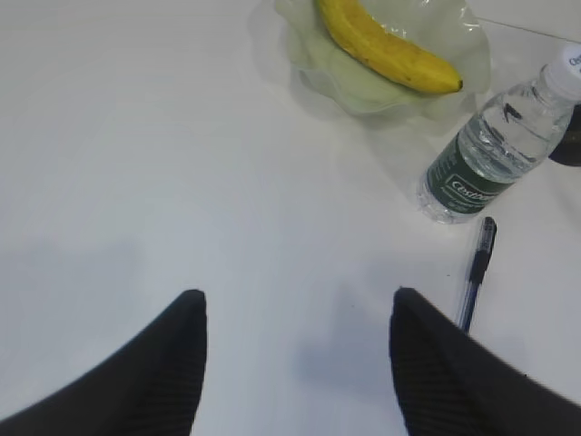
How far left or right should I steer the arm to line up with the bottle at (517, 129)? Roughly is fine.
Right by 15 cm.

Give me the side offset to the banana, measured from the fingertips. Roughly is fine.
Right by 10 cm.

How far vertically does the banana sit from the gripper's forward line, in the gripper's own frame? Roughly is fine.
Up by 5 cm.

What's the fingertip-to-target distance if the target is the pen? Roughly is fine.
33 cm.

